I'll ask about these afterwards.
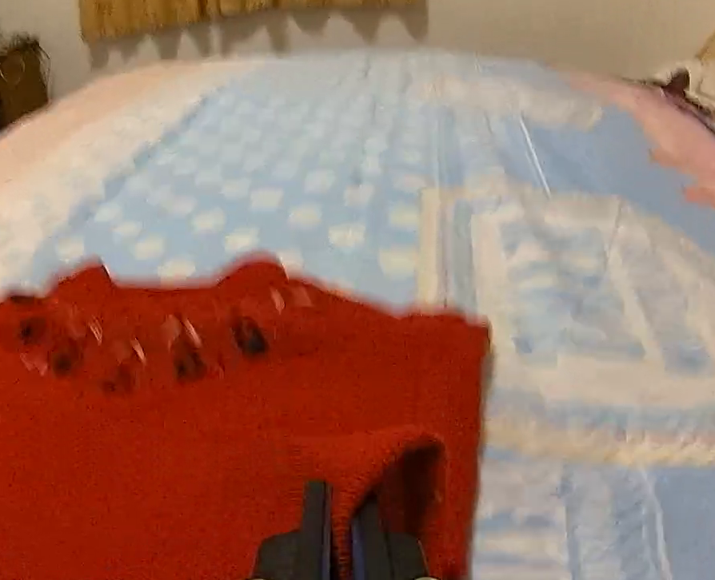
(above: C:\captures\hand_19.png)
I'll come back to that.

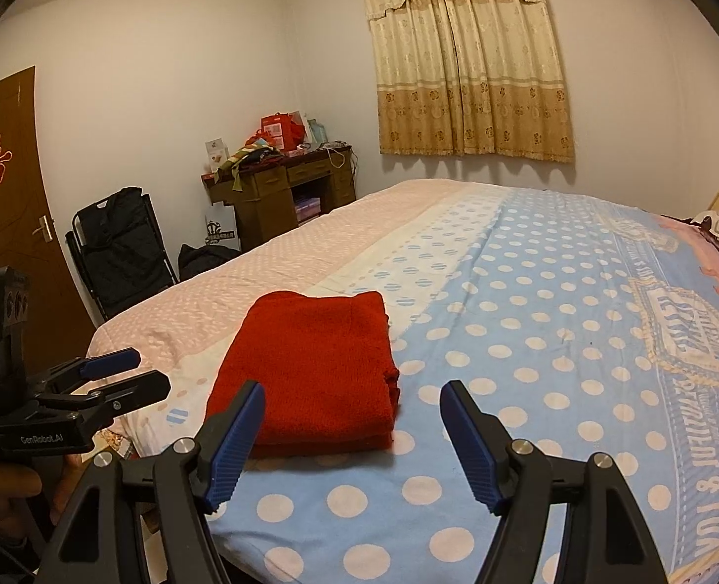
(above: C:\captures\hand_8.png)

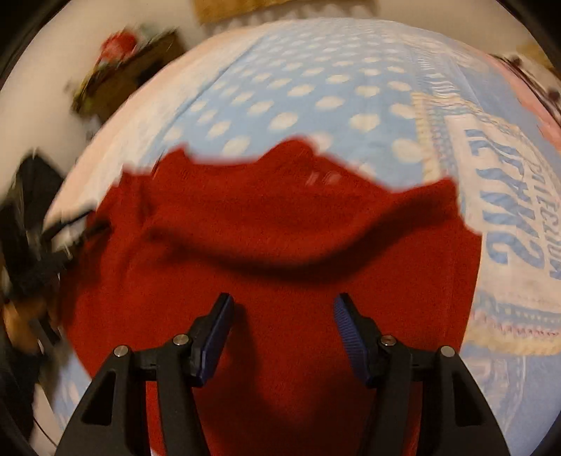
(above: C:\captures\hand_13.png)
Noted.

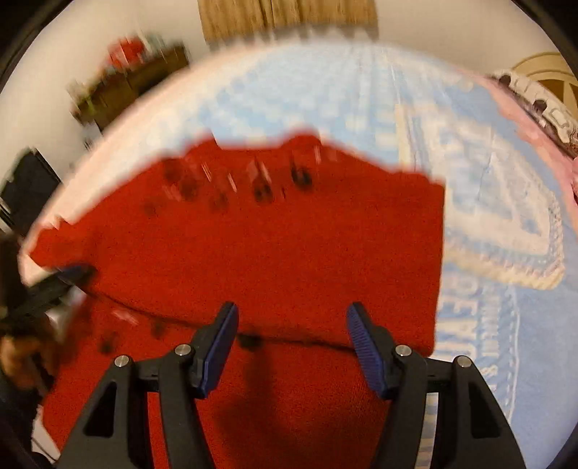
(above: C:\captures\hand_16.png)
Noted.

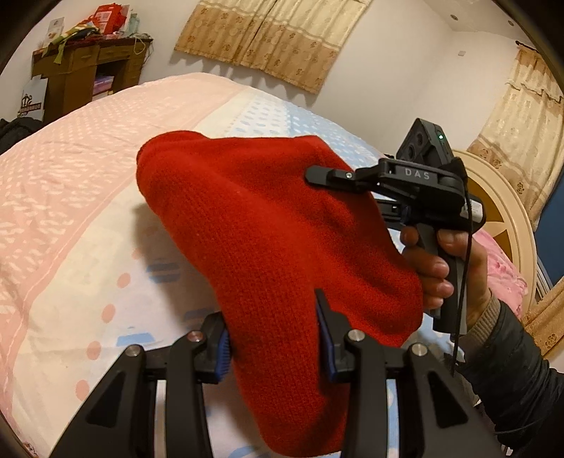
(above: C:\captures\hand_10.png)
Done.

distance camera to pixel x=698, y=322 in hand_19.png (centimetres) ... 32.3
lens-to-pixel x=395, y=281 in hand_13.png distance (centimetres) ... 11.6
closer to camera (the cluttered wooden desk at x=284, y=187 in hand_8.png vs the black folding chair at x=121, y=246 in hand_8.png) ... black folding chair
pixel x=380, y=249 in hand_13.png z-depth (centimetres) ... 12.5
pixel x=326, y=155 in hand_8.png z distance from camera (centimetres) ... 236.6
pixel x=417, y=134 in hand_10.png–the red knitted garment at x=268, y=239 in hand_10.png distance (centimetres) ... 22.2
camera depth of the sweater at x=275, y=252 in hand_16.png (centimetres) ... 16.8
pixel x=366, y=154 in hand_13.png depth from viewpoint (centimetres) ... 16.6
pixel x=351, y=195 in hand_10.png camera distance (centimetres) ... 15.4
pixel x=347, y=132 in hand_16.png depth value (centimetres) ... 25.9
